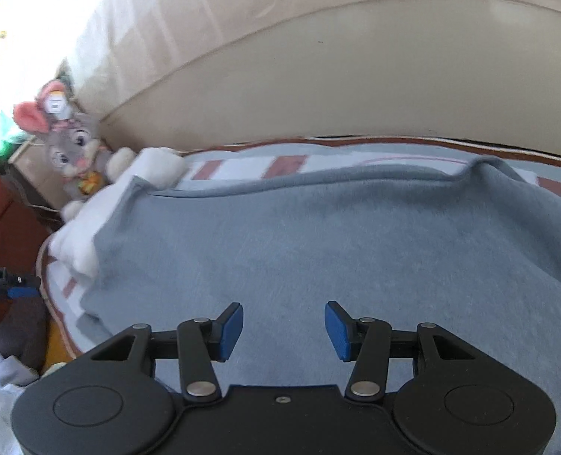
Input: Which is further into the scene, the surface at column 366, row 261 or the surface at column 109, row 240?
Output: surface at column 109, row 240
Input: is the surface at column 67, row 180 closer than 30 centimetres to the camera
Answer yes or no.
Output: no
Input: Is the surface at column 104, row 271 less than 70 centimetres from the camera? Answer yes or no.
Output: yes
Input: Distance from the surface at column 104, row 271 to the surface at column 504, row 132? Give it in cm. Just the number.
Output: 72.3
Input: Please compare the surface at column 504, row 132 and the surface at column 307, row 101 and say which is nearer to the camera.
Output: surface at column 504, row 132
Input: How far from the surface at column 109, row 240 is the surface at column 366, row 261? Give it in cm. Just the number.
Output: 47.3
Input: Depth of the surface at column 461, row 144 from the viewer? Give it in cm. Just the number.
Output: 33.8
